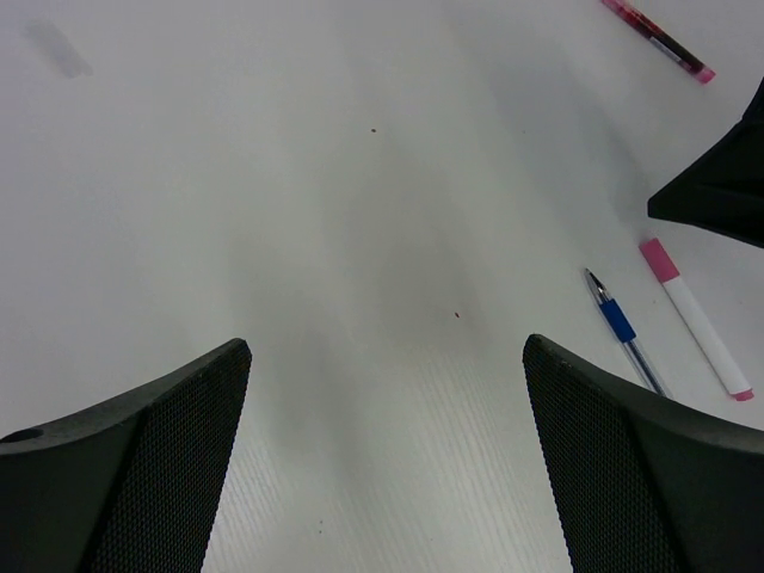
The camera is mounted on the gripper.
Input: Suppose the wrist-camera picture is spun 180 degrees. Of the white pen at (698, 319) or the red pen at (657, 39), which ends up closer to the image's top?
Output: the white pen
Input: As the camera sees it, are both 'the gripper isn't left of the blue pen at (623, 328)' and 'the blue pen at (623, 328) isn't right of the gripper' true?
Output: no
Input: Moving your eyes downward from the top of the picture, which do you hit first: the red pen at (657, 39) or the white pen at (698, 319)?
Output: the red pen
